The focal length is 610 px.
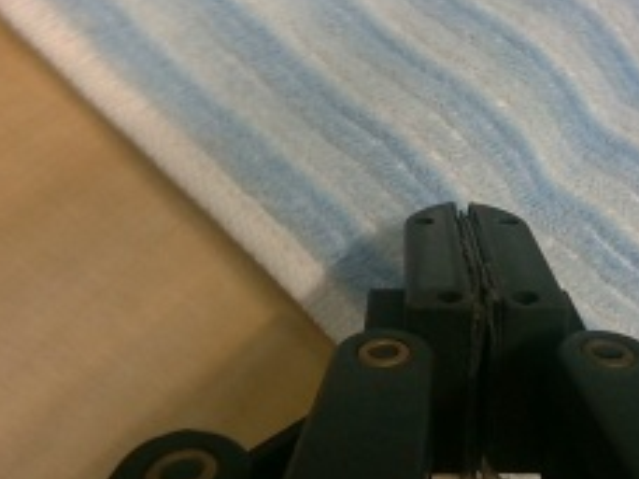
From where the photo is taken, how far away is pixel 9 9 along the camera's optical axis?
12.7 centimetres

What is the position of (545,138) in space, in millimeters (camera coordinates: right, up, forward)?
(48, 21, 123)

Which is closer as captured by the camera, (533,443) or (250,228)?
(533,443)

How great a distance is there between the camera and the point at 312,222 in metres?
0.115

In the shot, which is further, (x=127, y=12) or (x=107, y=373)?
(x=127, y=12)

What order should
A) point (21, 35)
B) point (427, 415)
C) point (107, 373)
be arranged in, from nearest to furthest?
1. point (427, 415)
2. point (107, 373)
3. point (21, 35)

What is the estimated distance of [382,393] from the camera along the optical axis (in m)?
0.066

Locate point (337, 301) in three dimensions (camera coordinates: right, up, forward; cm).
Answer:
(0.4, -1.1, 11.0)

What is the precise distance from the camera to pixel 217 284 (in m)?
0.110

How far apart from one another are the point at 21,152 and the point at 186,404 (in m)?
0.055

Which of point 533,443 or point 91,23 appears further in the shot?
point 91,23

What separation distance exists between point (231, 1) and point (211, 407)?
8.2cm

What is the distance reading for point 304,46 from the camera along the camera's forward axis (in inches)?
5.04

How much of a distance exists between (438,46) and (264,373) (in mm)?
78

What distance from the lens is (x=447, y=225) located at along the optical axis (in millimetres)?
94

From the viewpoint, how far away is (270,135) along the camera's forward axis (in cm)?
12.0

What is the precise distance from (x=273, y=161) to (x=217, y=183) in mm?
11

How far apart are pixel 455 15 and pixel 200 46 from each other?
0.055 meters

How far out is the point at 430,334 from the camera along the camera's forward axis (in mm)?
78

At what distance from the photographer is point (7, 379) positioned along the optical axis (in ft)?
0.339

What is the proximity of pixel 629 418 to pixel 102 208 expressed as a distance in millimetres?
92

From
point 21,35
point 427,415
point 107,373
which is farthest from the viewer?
point 21,35

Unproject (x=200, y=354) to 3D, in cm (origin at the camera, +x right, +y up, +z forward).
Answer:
(-2.0, -1.9, 10.6)
